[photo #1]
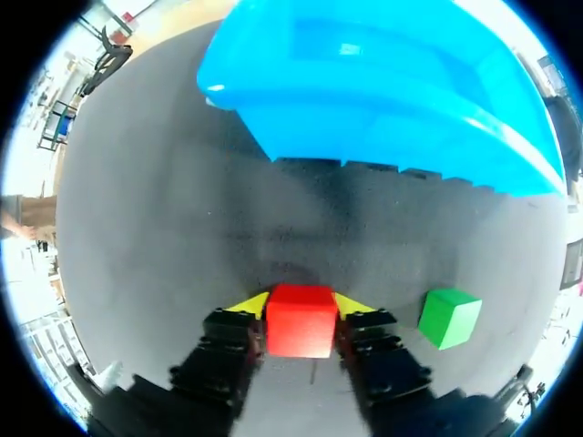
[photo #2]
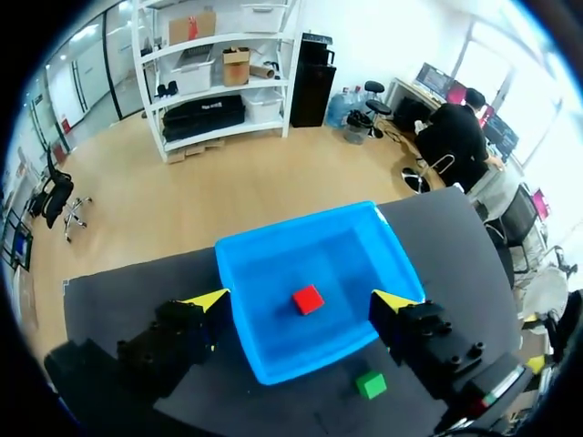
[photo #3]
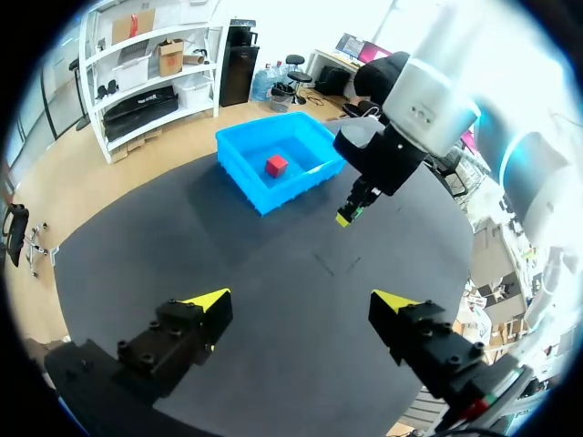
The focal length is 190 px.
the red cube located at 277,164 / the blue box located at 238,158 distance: 8.4 cm.
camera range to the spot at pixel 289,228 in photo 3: 32.2 cm.
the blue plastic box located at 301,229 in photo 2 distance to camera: 23.9 cm.
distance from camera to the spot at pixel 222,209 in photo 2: 113.5 cm.
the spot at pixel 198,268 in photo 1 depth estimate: 10.2 cm.
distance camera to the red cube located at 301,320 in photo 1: 7.2 cm.
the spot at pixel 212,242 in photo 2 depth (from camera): 101.1 cm.
